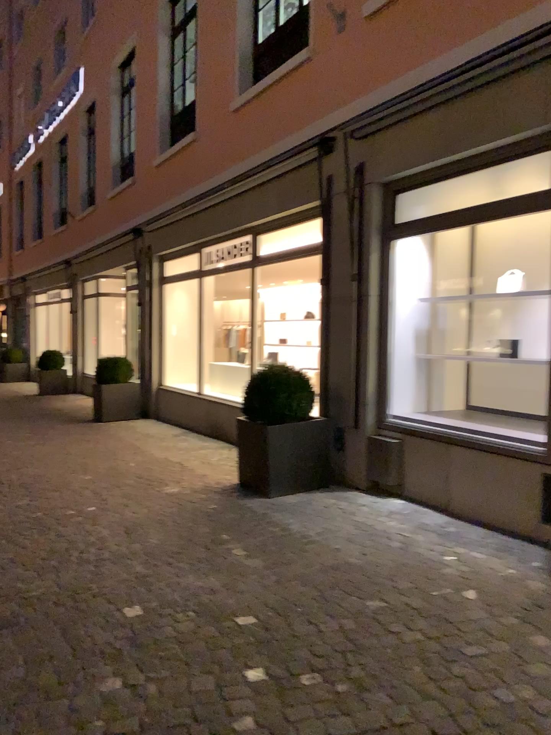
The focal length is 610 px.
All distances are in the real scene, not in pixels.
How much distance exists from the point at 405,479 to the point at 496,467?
0.86 meters

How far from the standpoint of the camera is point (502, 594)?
9.84 ft

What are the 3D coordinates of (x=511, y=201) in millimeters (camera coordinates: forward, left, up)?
(3934, -1529, 1024)

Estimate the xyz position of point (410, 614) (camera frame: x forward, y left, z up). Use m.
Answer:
(2.81, -0.63, -1.18)

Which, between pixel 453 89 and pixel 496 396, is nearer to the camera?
pixel 453 89

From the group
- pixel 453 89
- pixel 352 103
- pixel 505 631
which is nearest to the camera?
pixel 505 631

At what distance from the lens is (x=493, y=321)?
4.65 meters

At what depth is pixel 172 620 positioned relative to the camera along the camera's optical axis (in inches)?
111

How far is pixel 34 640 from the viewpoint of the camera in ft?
8.73

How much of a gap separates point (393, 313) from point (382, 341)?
25 centimetres

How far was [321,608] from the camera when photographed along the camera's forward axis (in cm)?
291

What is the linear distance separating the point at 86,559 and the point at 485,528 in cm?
259

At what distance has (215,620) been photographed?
2.82 m

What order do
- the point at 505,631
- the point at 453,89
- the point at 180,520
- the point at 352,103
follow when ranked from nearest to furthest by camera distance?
the point at 505,631 → the point at 453,89 → the point at 180,520 → the point at 352,103

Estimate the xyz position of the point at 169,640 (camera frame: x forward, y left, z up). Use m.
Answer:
(2.64, 0.46, -1.22)

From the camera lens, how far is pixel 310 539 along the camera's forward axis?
12.9 feet

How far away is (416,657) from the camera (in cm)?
244

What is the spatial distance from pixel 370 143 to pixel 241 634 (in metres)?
3.79

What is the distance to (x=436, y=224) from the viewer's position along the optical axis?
14.5 feet

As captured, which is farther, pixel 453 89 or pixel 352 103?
pixel 352 103

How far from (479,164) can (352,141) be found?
1204 mm

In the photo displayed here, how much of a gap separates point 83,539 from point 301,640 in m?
1.97

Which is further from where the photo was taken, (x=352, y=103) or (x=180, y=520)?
(x=352, y=103)
